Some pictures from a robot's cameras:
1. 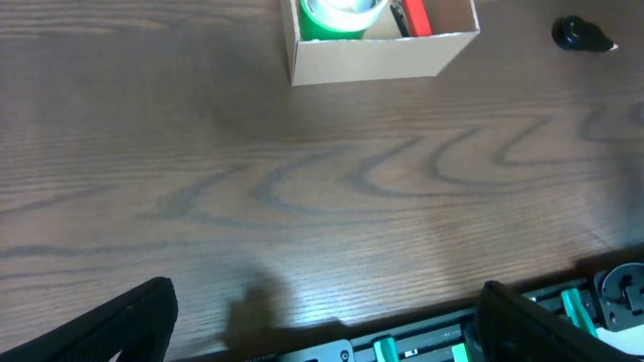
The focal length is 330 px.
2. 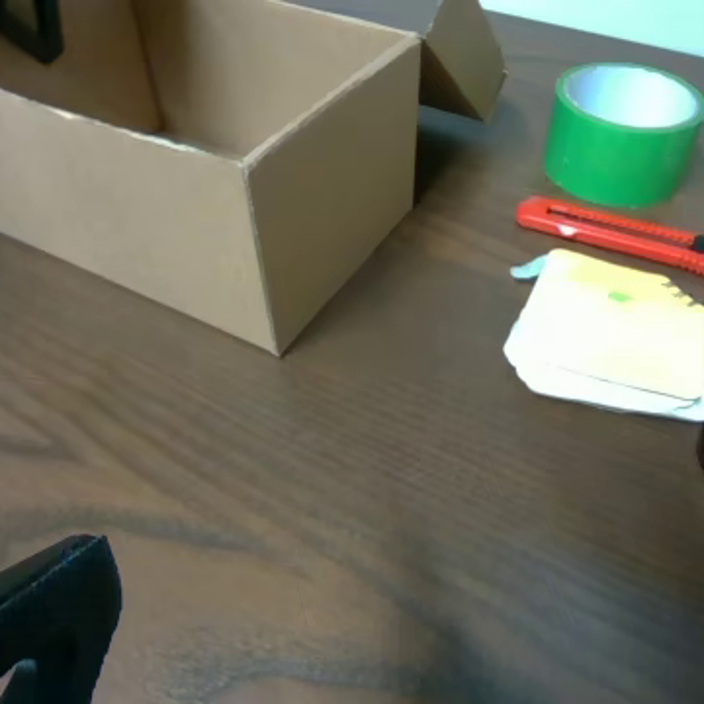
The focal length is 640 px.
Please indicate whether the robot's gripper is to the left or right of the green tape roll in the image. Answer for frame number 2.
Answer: left
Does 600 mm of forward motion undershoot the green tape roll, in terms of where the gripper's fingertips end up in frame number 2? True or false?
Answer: false
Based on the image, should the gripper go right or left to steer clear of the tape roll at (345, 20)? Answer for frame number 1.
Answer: left
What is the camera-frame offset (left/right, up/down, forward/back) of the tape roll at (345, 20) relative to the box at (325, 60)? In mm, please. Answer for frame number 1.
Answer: right 19 mm / up 26 mm / back 33 mm
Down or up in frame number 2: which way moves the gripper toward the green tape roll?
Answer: up
